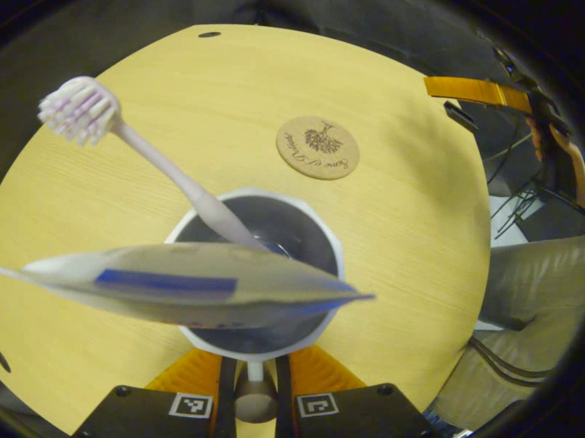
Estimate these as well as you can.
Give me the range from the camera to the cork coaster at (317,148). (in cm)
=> The depth of the cork coaster at (317,148) is 18.6 centimetres.
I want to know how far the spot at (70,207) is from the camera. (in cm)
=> Looking through the camera, the spot at (70,207) is about 14.2 centimetres away.
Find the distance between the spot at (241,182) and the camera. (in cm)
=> Seen from the camera, the spot at (241,182) lies at a depth of 16.8 centimetres.
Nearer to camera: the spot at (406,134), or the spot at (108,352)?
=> Between the spot at (406,134) and the spot at (108,352), the one that comes first in depth is the spot at (108,352).
